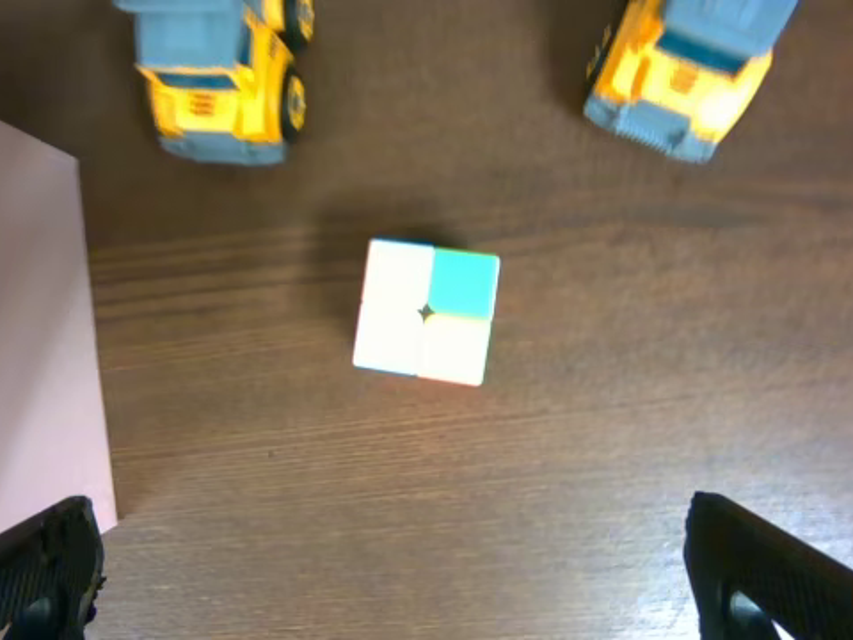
Prompt: Would lifting the truck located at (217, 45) straight up in the picture leave it on the right side of the image?
Response: no

Prompt: Moving the truck away from the photo's centre by pushing: which side is the pusher on, right or left?
Response: right

